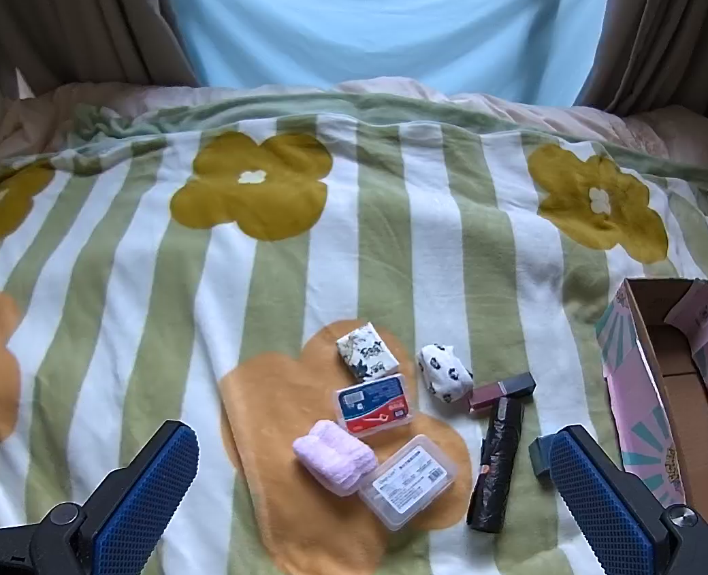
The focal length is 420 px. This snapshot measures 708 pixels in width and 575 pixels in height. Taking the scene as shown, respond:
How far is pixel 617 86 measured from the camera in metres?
0.823

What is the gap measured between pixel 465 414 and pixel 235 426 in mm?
255

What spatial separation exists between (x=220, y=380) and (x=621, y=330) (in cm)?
48.2

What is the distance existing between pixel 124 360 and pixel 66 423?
4.31 inches

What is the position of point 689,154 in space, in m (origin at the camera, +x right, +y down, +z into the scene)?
(0.822, -0.351, 0.762)

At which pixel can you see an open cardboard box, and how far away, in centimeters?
(692, 416), 39.8 centimeters

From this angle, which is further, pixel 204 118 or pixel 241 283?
pixel 204 118

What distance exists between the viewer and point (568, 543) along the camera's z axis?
345mm

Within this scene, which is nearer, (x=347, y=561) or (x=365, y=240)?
(x=347, y=561)

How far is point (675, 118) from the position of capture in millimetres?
806

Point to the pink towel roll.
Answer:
(335, 458)

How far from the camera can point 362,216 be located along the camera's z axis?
60.3 cm

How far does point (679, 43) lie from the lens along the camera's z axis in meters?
0.677

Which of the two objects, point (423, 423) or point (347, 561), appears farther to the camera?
point (423, 423)

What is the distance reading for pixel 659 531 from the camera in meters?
0.058

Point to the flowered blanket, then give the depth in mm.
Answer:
[103,314], 493 mm

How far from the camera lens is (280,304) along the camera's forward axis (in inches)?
20.33

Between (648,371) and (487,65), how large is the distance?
34.91 inches

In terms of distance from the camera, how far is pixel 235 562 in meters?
0.329

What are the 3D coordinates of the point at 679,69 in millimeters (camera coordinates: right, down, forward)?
(824, -589, 735)
